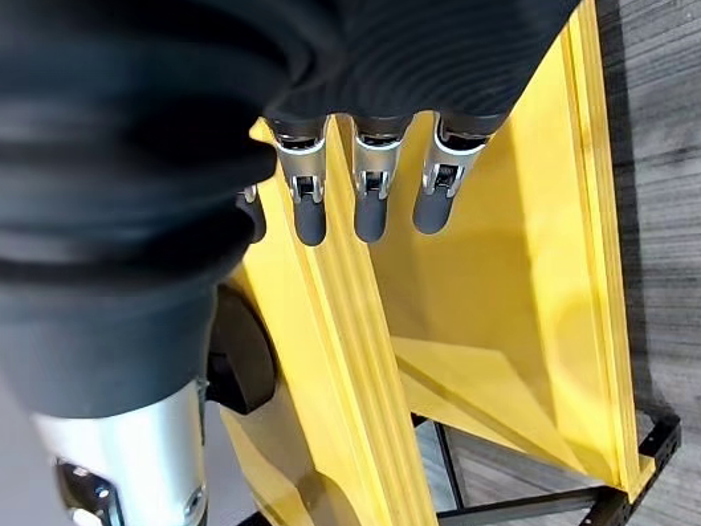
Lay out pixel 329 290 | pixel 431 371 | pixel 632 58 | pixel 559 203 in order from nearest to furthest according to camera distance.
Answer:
pixel 329 290, pixel 559 203, pixel 632 58, pixel 431 371

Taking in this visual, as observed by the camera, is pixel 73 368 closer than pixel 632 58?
Yes

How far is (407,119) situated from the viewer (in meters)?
0.132

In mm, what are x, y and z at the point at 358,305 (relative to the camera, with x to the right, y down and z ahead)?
(5, 25, 246)

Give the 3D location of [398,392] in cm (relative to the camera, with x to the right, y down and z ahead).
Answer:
(3.1, 8.4, 26.5)

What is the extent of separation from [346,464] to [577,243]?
0.323 metres

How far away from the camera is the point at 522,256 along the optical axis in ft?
1.613

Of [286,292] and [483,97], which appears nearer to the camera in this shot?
[483,97]

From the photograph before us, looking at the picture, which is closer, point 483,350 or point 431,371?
point 483,350

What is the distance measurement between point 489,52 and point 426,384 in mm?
704

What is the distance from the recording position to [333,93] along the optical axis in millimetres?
80

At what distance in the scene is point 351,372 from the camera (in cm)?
24.4

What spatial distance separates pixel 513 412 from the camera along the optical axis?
0.580 m

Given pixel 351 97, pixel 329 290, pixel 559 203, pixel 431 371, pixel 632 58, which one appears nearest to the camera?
pixel 351 97

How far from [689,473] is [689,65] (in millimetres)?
535

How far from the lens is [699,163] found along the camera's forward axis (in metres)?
0.470

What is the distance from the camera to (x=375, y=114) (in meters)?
0.089

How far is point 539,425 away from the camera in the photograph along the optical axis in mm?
548

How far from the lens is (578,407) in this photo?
0.493 metres

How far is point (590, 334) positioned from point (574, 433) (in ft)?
0.487

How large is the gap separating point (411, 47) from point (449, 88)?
16 mm

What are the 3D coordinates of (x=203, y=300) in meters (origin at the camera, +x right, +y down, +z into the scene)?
(-0.021, 0.005, 0.060)

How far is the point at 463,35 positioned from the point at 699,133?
540 mm
